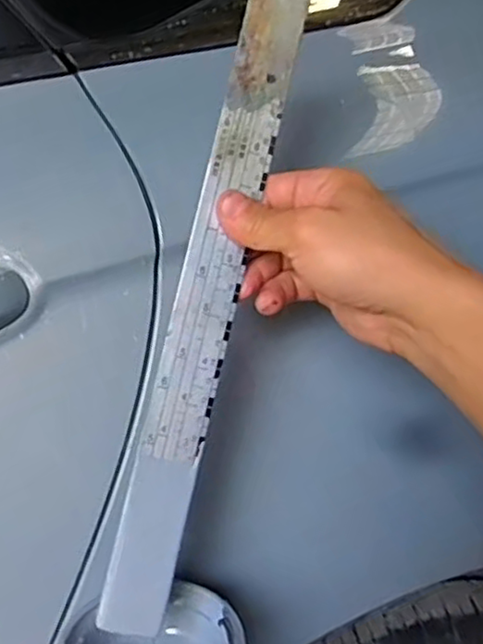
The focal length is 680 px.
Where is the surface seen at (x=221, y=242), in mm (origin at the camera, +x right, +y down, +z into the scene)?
(-11, -42, 350)

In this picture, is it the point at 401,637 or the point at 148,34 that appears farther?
the point at 401,637

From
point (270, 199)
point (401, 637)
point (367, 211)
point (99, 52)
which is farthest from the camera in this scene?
point (401, 637)

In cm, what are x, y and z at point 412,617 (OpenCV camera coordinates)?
(13.7, 23.8, 56.8)

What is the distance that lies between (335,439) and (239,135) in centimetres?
23.4

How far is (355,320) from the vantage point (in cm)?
33.7

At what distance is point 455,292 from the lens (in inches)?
11.57

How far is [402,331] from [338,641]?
33.5cm

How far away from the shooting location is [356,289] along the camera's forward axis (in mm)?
313

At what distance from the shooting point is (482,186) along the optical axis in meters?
0.685

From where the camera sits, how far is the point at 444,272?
0.994 ft

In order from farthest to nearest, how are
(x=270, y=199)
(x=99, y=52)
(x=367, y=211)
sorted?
(x=99, y=52)
(x=270, y=199)
(x=367, y=211)

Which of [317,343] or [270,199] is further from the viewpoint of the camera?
[317,343]

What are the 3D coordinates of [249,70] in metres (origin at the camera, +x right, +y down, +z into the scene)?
(0.004, -0.133, 0.353)

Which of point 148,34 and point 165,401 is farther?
point 148,34

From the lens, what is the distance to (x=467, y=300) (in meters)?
0.292

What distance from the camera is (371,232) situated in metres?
0.307

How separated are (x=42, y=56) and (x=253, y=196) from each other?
0.641 ft

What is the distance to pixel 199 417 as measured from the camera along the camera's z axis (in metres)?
0.347

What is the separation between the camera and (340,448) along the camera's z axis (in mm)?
487

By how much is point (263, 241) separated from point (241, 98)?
8.0cm

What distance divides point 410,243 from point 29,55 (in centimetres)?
28.6

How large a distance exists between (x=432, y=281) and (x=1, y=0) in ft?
1.123
